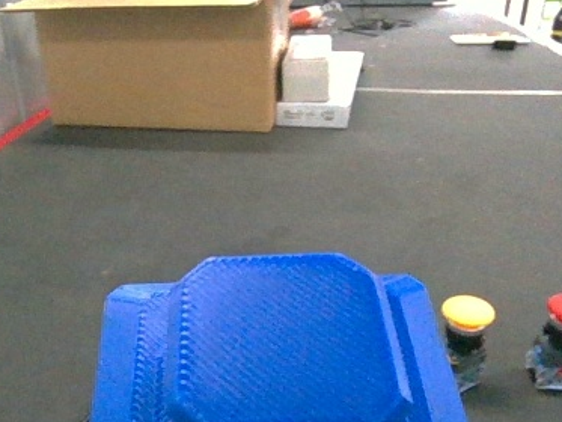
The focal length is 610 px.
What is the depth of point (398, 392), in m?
0.062
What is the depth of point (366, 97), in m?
1.403
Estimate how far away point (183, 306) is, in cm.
7.1
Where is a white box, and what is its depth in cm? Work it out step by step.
Location: (306, 70)
Edge pixels: (282, 68), (329, 68)
Size in the image = 329 - 282 = 47 px
Real size ≈ 8.8 cm
Depth = focal length * real size / size in the image = 610 * 8.8 / 47 = 114.2 cm
